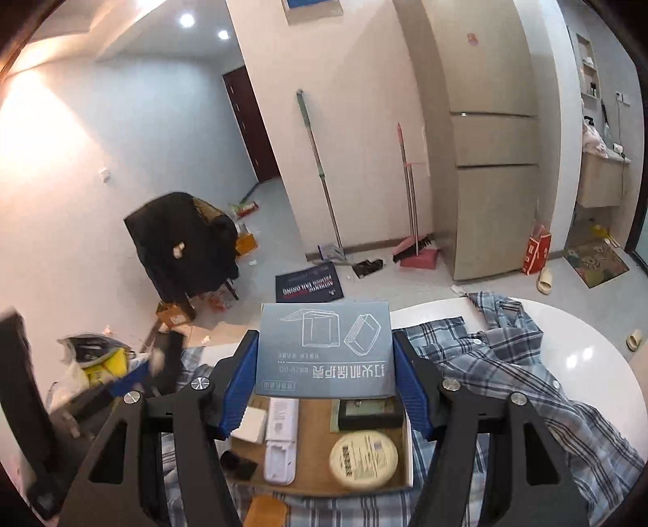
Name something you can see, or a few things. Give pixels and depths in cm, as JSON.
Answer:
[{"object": "white adapter", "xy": [251, 425], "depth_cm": 27.0}, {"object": "flat grey carton", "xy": [324, 348], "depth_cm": 10.8}, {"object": "open cardboard box", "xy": [316, 437], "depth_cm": 26.2}, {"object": "round cream tin", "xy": [363, 458], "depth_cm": 19.5}, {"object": "plaid shirt", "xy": [506, 357], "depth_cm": 25.5}, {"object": "white remote", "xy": [280, 442], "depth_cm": 25.3}]

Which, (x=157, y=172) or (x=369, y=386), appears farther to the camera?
(x=157, y=172)

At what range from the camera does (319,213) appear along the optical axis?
1634 millimetres

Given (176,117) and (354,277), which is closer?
(354,277)

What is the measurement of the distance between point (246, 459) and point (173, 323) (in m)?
1.751

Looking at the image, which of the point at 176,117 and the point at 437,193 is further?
the point at 176,117

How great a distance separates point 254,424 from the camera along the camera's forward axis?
271 millimetres

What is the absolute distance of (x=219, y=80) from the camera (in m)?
2.882

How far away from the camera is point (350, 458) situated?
19.8 centimetres

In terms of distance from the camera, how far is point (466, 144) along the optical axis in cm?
84.9

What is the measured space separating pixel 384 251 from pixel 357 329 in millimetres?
1680

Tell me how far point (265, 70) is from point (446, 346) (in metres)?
1.569

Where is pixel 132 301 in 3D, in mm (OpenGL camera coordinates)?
(-1433, -233, -1457)

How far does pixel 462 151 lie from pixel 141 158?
238.3cm

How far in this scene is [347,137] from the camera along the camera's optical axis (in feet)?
4.304

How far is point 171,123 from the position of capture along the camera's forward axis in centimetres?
195.9

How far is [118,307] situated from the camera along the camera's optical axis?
4.337ft

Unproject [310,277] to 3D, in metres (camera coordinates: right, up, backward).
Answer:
(-0.084, -0.049, -1.704)
